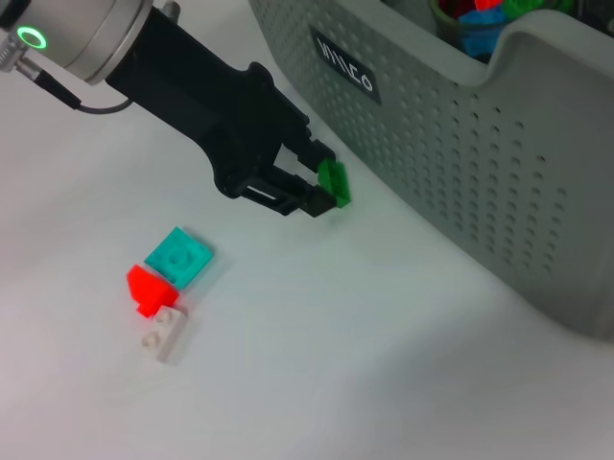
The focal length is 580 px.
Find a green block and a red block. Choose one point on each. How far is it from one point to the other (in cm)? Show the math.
Green block: pixel (331, 172), depth ~ 36.3 cm
Red block: pixel (152, 292), depth ~ 36.1 cm
Difference in the image plane ~ 13.4 cm
Depth difference = 36.3 - 36.1 = 0.2 cm
Straight-line distance = sqrt(difference in the image plane**2 + depth difference**2) = sqrt(13.4**2 + 0.2**2) = 13.4 cm
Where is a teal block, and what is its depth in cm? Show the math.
Location: (179, 258)
Opposite edges: (163, 276), (195, 240)
Apparent size = sqrt((195 - 163)**2 + (276 - 240)**2) = 48 px
Actual size ~ 3.0 cm
Distance from the camera = focal length * actual size / apparent size = 580 * 3.0 / 48 = 36.2 cm
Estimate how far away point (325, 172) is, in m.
0.361
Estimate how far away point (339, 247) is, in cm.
35.9
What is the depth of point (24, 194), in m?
0.456
